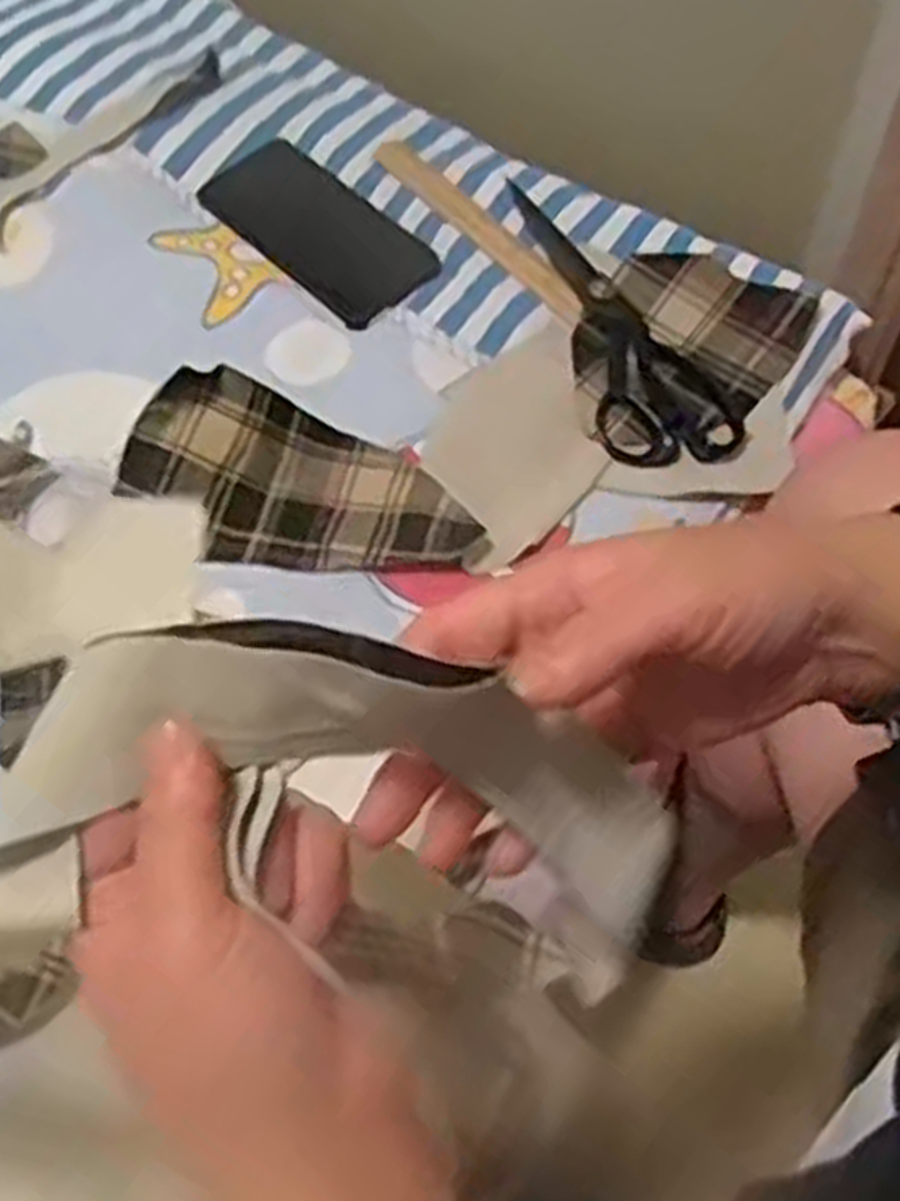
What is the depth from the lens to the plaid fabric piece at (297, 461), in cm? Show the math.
Opposite edges: (143, 409), (466, 566)
True size parallel to the image plane ≈ 20.2 cm
Apparent size = sqrt((466 - 143)^2 + (566 - 409)^2) = 359 px
Focal length ≈ 1250 px
Distance = focal length * true size / apparent size = 1250 * 20.2 / 359 = 70.3 cm
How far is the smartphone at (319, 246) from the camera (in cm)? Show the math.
Opposite edges: (239, 158), (408, 298)
True size parallel to the image plane ≈ 15.0 cm
Apparent size = sqrt((408 - 239)^2 + (298 - 158)^2) = 219 px
Distance = focal length * true size / apparent size = 1250 * 15.0 / 219 = 85.6 cm
